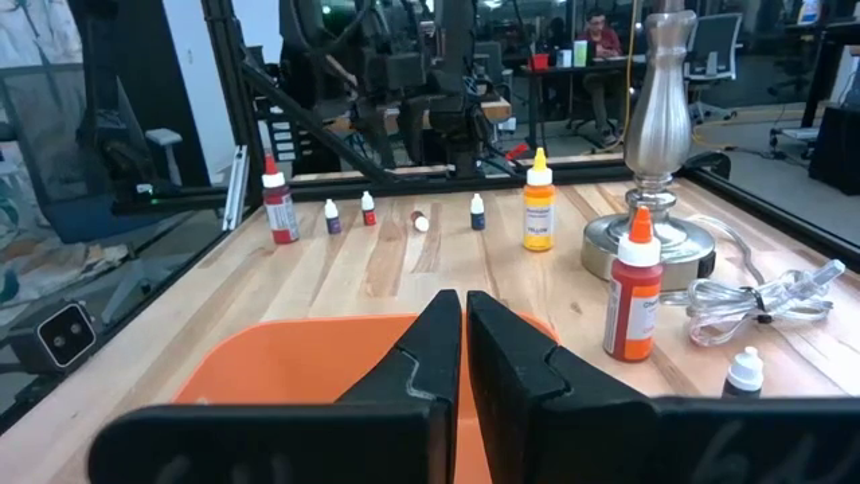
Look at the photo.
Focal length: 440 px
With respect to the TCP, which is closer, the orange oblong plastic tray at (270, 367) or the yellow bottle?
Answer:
The orange oblong plastic tray
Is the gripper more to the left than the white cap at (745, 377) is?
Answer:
Yes
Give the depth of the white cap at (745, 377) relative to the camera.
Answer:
26.9 cm
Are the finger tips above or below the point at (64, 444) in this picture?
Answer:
Above
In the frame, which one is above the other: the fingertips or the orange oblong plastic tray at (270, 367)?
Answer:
The fingertips
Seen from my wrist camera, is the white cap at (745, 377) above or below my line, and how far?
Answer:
Down by 11.8 cm
